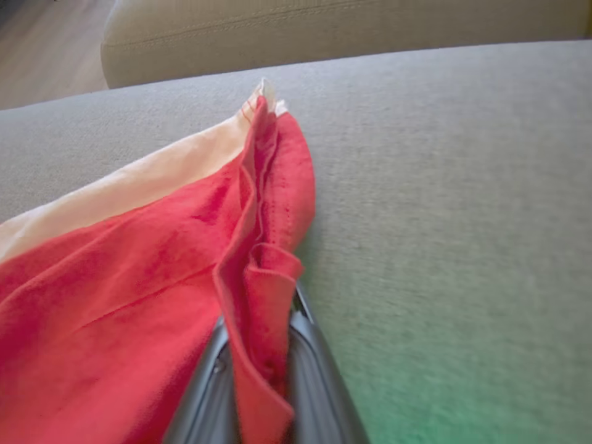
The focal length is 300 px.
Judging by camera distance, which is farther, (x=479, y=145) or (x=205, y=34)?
(x=205, y=34)

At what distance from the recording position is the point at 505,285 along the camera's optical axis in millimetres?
101

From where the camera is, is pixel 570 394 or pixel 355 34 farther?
pixel 355 34

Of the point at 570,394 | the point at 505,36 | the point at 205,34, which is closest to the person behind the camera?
the point at 570,394

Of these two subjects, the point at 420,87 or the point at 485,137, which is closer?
the point at 485,137

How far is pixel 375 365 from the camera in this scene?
97 millimetres

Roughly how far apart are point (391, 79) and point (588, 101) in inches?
3.21

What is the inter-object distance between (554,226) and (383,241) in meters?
0.053

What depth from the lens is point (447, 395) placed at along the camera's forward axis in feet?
0.291

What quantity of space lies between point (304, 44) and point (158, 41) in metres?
0.187

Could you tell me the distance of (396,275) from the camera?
4.38 inches

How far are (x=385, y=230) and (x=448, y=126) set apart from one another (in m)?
0.058

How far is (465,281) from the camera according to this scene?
104 millimetres

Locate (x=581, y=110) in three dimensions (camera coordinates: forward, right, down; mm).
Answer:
(130, 112, -44)

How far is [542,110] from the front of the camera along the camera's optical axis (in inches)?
5.30

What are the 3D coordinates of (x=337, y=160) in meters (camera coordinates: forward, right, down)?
(0.147, 0.019, -0.029)

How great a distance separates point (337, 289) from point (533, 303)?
2.32 inches

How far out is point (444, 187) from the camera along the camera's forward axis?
125 millimetres

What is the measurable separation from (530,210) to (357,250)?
0.192ft

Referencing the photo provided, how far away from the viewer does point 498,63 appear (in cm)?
15.7

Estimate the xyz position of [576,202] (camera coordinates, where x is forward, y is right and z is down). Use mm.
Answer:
(109, 93, -6)

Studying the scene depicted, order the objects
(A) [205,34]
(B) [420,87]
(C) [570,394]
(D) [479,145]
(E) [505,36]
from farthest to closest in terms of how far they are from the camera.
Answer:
(A) [205,34]
(E) [505,36]
(B) [420,87]
(D) [479,145]
(C) [570,394]

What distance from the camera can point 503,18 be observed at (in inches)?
11.39
